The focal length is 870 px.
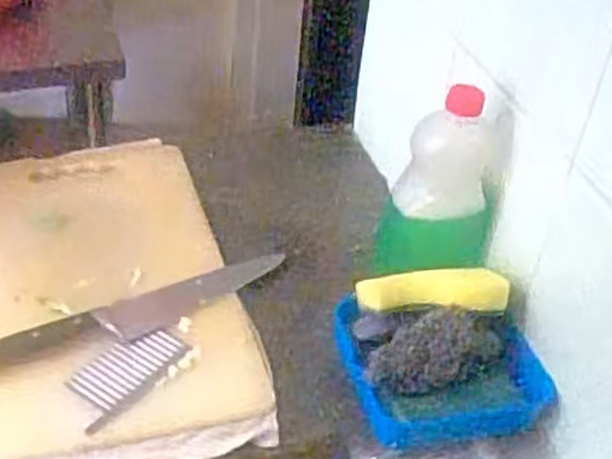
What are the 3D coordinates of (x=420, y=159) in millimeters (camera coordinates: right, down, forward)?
(99, -61, 767)

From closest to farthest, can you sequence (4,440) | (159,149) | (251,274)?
(4,440) < (251,274) < (159,149)

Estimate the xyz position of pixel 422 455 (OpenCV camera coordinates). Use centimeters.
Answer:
(9.7, 19.1, 73.8)

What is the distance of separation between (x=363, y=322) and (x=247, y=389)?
117 mm

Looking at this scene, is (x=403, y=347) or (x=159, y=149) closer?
(x=403, y=347)

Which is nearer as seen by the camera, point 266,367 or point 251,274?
point 266,367

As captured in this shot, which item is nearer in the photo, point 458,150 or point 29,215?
point 458,150

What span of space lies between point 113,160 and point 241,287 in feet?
0.891

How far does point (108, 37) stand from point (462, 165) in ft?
2.662

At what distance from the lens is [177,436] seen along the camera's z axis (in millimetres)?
715

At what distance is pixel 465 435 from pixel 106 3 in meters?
0.902

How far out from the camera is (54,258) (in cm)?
88.2

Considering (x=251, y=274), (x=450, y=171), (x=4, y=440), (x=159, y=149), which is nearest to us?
(x=4, y=440)

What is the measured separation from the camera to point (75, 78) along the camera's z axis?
1.416 m

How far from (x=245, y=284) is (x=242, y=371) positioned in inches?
4.63

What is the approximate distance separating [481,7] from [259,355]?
690 mm

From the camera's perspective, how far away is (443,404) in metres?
0.721

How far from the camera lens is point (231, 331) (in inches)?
31.78

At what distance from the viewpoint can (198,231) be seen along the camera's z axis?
0.934 meters

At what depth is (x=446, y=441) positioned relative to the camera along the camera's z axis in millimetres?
738

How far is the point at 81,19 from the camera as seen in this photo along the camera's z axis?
4.401ft

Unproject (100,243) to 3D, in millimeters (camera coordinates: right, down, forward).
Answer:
(-218, 15, 907)

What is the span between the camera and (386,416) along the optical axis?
0.718 m
